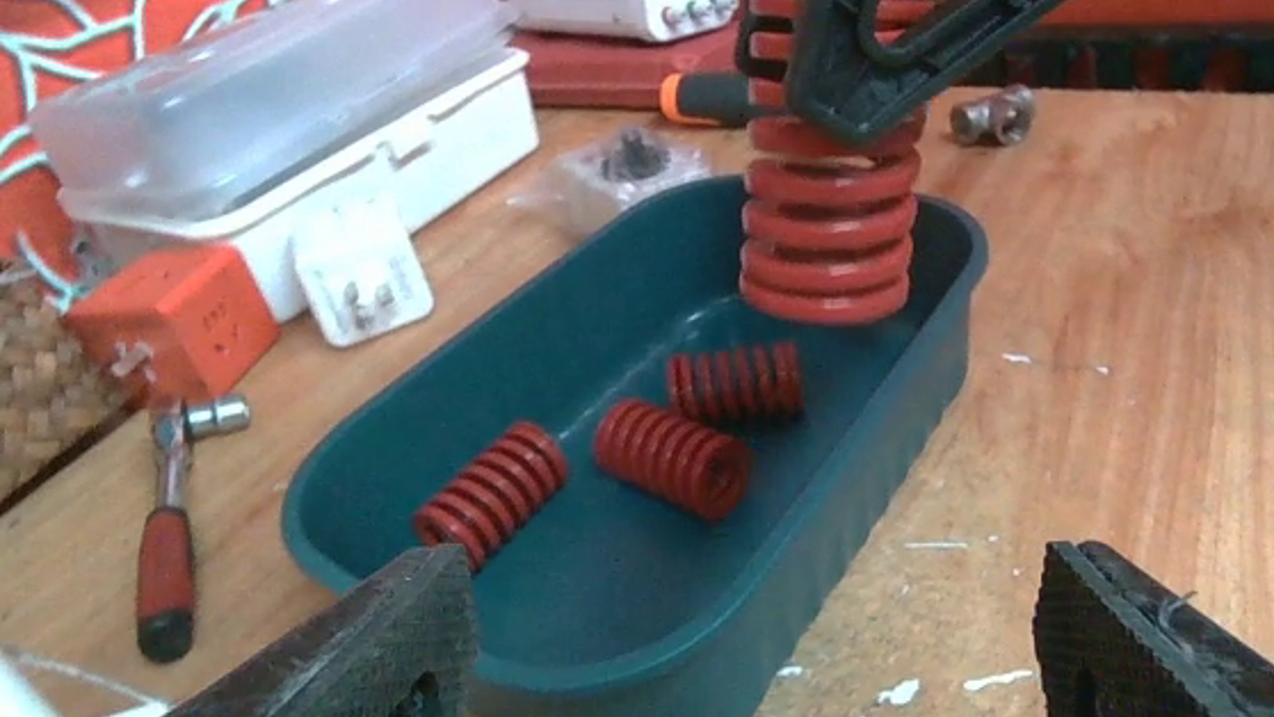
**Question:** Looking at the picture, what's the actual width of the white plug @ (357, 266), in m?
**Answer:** roughly 0.055 m

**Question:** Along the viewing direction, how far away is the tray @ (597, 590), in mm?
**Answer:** roughly 296 mm

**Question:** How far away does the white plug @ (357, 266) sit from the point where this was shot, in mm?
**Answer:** roughly 447 mm

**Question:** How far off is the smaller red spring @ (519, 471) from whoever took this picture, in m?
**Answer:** roughly 0.319 m

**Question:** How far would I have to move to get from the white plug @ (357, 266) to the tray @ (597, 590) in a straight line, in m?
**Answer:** roughly 0.237 m

